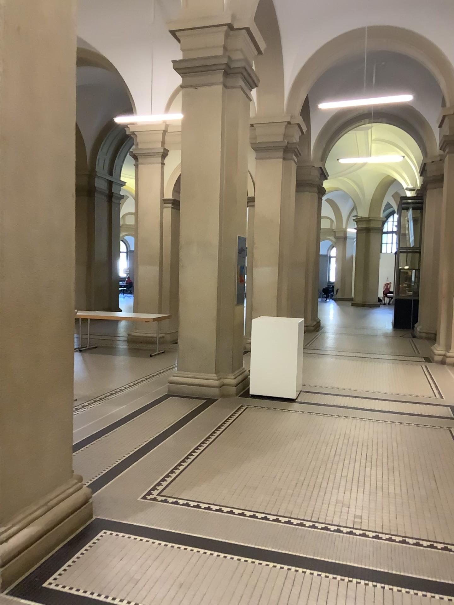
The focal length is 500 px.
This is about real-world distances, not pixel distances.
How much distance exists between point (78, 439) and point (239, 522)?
1880 mm

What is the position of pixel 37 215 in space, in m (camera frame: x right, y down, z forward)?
(-1.01, -0.44, 2.70)

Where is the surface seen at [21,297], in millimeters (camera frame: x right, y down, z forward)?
(-1062, 10, 2605)

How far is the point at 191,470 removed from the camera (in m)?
3.93

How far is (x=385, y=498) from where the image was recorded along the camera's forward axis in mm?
3543

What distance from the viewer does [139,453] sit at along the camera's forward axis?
4.20 metres

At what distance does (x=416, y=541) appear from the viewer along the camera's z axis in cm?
298

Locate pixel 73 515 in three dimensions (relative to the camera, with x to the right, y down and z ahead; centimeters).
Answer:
(-91, 131, 299)

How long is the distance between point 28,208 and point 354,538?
8.68 ft

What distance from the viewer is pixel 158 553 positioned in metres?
2.80

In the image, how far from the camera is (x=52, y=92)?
2773mm

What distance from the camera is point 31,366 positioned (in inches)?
106

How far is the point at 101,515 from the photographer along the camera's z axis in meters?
3.20

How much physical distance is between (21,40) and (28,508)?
7.99 ft

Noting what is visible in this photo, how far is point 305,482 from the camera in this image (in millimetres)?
3777
